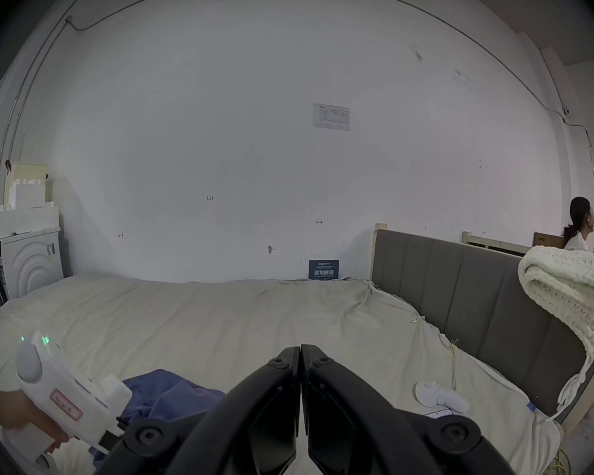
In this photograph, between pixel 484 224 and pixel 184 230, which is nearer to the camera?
pixel 184 230

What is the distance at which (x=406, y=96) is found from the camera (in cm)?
116.3

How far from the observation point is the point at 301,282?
3.641ft

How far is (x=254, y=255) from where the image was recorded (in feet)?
3.85

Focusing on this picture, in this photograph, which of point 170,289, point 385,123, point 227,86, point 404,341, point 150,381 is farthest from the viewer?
point 385,123

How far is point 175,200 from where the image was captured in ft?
3.59

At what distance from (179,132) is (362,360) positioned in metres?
1.41

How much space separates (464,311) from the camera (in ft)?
1.49

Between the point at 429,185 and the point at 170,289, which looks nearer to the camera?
the point at 170,289

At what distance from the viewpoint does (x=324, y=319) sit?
27.42 inches

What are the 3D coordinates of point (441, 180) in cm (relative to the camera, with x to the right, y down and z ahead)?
(101.9, -42.4, 126.0)

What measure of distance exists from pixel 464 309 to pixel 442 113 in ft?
4.98

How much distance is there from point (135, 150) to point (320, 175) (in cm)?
116.9

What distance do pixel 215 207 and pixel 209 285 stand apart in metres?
0.43

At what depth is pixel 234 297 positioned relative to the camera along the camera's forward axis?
88.7cm

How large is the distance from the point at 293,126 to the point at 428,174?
37.30 inches

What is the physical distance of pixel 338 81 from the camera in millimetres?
1114

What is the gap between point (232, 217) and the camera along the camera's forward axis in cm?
114.2

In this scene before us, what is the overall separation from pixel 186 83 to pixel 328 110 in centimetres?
91.0

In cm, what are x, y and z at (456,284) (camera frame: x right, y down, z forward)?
(47.6, 13.2, 51.0)

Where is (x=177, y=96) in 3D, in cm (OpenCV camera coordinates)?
(-74.5, -89.4, 101.7)

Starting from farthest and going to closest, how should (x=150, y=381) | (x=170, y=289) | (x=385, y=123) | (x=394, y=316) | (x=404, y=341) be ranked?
(x=385, y=123) > (x=170, y=289) > (x=394, y=316) > (x=404, y=341) > (x=150, y=381)

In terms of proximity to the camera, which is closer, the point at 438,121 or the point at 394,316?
the point at 394,316
